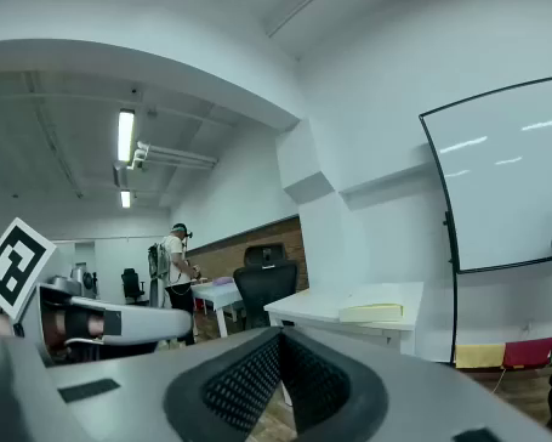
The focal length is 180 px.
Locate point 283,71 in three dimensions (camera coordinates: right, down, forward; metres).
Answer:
(0.053, -1.413, 1.464)

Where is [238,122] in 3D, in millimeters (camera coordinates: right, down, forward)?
(-562, -1466, 2525)

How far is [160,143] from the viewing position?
2.72 meters

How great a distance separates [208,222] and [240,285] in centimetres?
214.6

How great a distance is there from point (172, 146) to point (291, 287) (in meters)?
3.05

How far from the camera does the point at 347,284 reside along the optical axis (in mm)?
1230

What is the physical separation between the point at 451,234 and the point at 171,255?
2.36 m

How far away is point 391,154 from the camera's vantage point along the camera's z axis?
3.445 ft

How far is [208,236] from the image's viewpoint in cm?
315.2

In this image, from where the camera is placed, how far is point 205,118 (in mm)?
2279

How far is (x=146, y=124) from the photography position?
7.333ft

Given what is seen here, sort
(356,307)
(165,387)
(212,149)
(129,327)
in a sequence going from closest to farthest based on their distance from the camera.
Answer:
(165,387)
(129,327)
(356,307)
(212,149)

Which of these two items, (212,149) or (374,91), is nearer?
(374,91)

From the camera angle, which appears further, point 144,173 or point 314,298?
point 144,173

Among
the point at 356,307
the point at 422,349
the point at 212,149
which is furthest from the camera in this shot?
the point at 212,149

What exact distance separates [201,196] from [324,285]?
2880 mm

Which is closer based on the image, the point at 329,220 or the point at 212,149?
the point at 329,220

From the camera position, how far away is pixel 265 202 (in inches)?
80.46

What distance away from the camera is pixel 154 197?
440.0cm

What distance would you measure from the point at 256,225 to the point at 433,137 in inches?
72.36

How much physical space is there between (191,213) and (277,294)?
124.15 inches

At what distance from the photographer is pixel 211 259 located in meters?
3.40

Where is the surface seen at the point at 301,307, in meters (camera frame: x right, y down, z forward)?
(0.133, 0.460, 0.896)
